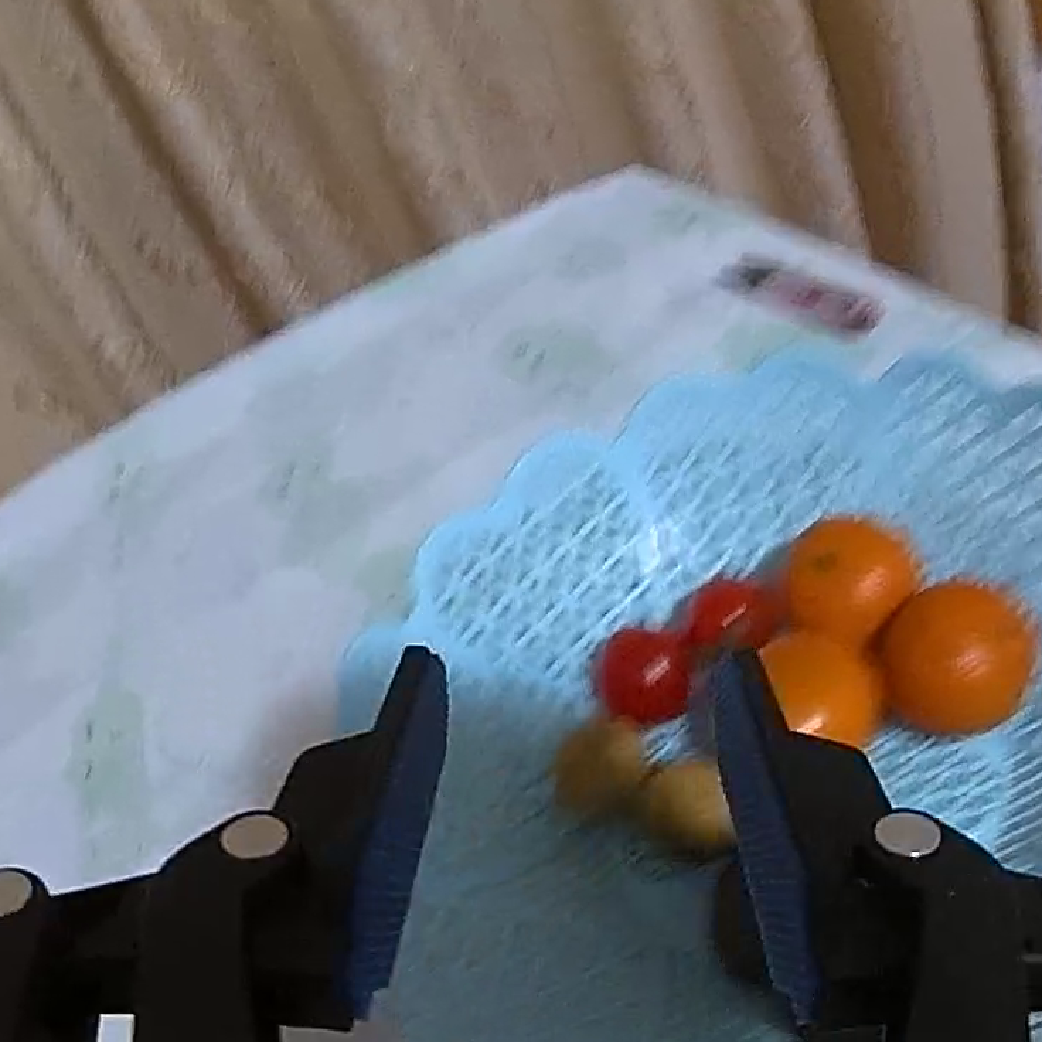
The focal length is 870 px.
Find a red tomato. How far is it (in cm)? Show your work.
Location: (640, 667)
Endpoints: (639, 722), (647, 629)
Size in pixels = sqrt((647 - 639)^2 + (722 - 629)^2) = 93 px
Real size ≈ 2.4 cm
Depth = focal length * real size / size in pixels = 870 * 2.4 / 93 = 22.5 cm
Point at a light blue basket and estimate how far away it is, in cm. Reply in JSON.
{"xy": [562, 993], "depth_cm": 15.7}
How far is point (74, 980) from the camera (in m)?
0.063
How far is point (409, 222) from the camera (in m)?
0.720
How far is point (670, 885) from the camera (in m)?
0.190
